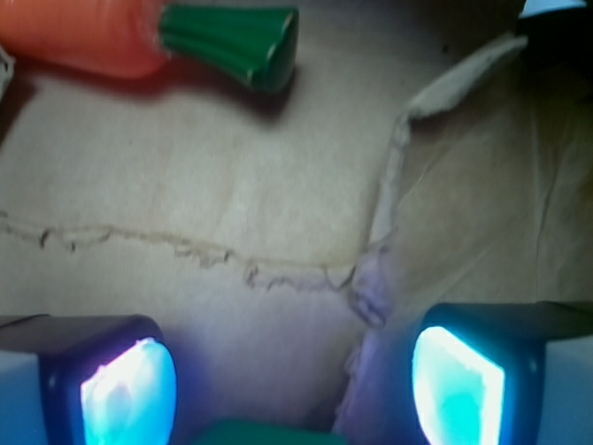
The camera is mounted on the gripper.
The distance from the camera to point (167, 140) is 8.1 centimetres.
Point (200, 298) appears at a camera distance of 7.5 centimetres.
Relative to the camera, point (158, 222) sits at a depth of 7.7 centimetres.
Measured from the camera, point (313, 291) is 7.7 centimetres away.
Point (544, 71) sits 8.5 centimetres from the camera.
